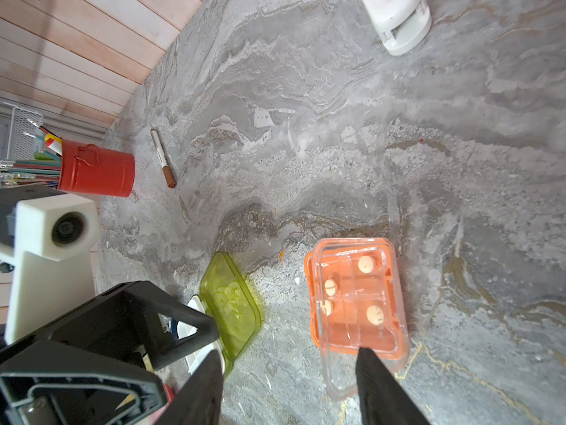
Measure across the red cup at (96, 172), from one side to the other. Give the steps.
Actual size ~ 8.6 cm
Edges: (94, 193), (99, 147)
Size in pixels = sqrt((99 - 94)**2 + (193 - 147)**2) = 46 px
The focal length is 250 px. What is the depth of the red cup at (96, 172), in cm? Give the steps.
Distance = focal length * actual size / size in pixels = 250 * 8.6 / 46 = 46.7 cm
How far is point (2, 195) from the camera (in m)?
0.14
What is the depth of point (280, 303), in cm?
23.7
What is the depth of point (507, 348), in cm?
13.1
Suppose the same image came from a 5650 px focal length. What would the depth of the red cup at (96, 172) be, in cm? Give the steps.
Distance = focal length * actual size / size in pixels = 5650 * 8.6 / 46 = 1056.3 cm
